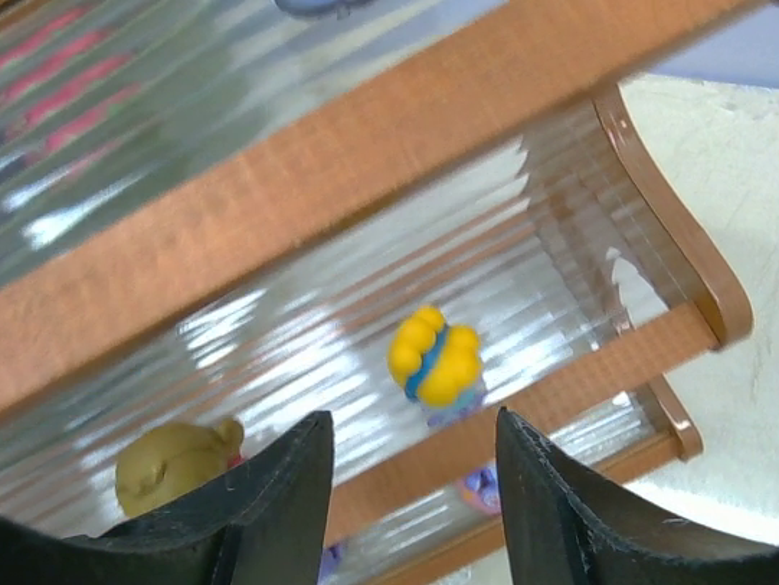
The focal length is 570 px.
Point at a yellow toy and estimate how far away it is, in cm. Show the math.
Location: (173, 457)
Endpoints: (115, 488), (240, 425)
Size in the image = sqrt((240 - 115)^2 + (488 - 425)^2) = 140 px
Physical size: about 4.8 cm
Depth = focal length * physical size / size in the image = 570 * 4.8 / 140 = 19.5 cm
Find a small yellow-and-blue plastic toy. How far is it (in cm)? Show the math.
Location: (432, 356)
Endpoints: (434, 307), (434, 409)
Size in the image = 409 - 307 = 102 px
Physical size: about 3.3 cm
Depth = focal length * physical size / size in the image = 570 * 3.3 / 102 = 18.4 cm
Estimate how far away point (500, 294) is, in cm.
38.0
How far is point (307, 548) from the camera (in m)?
0.112
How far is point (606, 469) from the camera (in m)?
0.330
